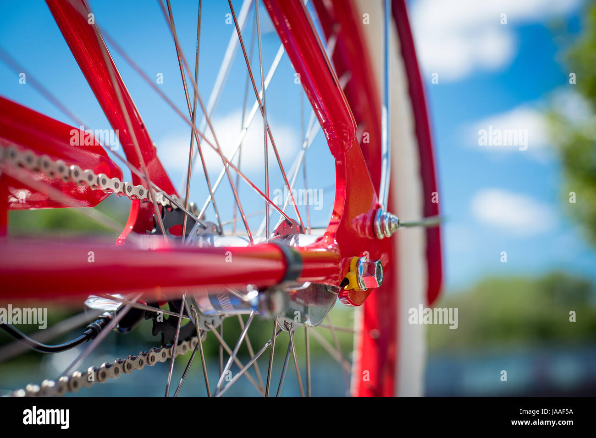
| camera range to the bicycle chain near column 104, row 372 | 0.42 m |
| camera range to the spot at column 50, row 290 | 0.27 m |
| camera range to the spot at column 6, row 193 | 0.39 m |
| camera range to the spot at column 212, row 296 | 0.45 m |
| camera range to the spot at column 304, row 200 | 0.62 m |
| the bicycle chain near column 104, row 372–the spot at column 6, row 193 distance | 0.14 m |
